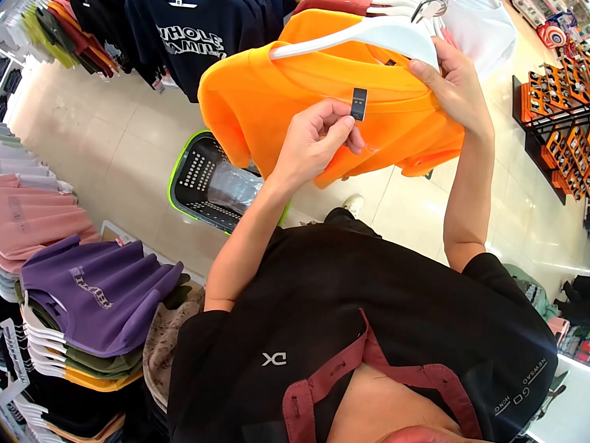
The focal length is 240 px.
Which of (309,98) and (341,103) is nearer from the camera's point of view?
(341,103)

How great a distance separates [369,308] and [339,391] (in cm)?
11.1

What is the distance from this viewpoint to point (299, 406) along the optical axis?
0.451 ft

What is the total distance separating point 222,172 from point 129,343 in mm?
1132

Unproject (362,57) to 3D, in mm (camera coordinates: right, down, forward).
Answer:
(141, -353, 422)

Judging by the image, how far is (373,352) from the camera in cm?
19.7

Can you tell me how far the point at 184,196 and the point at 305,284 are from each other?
0.963 m

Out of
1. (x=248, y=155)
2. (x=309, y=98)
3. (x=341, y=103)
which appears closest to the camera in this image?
(x=341, y=103)

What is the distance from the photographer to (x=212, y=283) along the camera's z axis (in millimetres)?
362

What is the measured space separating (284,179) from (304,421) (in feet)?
0.792

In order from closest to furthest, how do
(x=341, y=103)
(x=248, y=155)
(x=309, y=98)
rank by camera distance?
(x=341, y=103) < (x=309, y=98) < (x=248, y=155)

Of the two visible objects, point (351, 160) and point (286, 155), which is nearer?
point (286, 155)

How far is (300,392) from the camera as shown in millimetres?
145

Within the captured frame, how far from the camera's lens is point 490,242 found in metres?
2.047

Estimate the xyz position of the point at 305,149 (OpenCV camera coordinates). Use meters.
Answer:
(0.011, -0.077, 0.252)

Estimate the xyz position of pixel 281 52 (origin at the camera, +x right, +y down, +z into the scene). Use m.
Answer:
(-0.017, -0.175, 0.208)

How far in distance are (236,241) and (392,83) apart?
0.284 m

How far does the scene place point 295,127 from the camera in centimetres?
24.9

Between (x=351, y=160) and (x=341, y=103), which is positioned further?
(x=351, y=160)

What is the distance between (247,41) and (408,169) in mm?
512

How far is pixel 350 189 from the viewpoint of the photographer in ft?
5.116

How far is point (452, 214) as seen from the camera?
33.4cm

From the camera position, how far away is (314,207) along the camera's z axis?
154.6 centimetres
